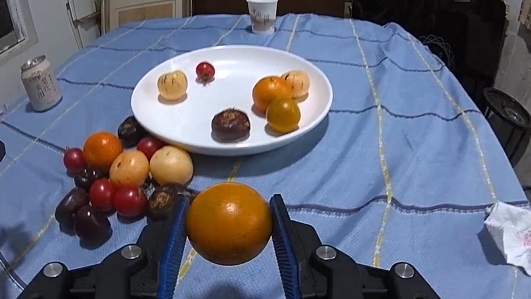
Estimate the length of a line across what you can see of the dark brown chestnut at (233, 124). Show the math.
Physical size ≈ 4.0 cm
Edges: (211, 127), (249, 123)
Apparent size = sqrt((249 - 211)^2 + (127 - 123)^2) = 38 px
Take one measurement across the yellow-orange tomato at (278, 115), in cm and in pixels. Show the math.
Physical size ≈ 3.7 cm
Edges: (265, 115), (300, 115)
Apparent size = 300 - 265 = 35 px
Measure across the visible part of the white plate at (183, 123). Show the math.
Physical size ≈ 24.4 cm
Edges: (131, 103), (332, 98)
Apparent size = sqrt((332 - 131)^2 + (103 - 98)^2) = 201 px
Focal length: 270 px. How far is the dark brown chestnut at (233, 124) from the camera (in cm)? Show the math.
Distance = focal length * physical size / apparent size = 270 * 4.0 / 38 = 28.4 cm
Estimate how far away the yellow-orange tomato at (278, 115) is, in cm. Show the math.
Distance = focal length * physical size / apparent size = 270 * 3.7 / 35 = 28.5 cm
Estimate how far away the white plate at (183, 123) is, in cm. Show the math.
Distance = focal length * physical size / apparent size = 270 * 24.4 / 201 = 32.8 cm
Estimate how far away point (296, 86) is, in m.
0.33
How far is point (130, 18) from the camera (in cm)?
145.8
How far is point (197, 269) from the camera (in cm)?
18.6
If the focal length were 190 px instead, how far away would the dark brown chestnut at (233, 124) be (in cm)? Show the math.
Distance = focal length * physical size / apparent size = 190 * 4.0 / 38 = 20.0 cm
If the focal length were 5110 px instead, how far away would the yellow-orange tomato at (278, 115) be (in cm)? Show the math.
Distance = focal length * physical size / apparent size = 5110 * 3.7 / 35 = 540.2 cm
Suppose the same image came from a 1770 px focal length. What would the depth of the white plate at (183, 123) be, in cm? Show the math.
Distance = focal length * physical size / apparent size = 1770 * 24.4 / 201 = 214.9 cm
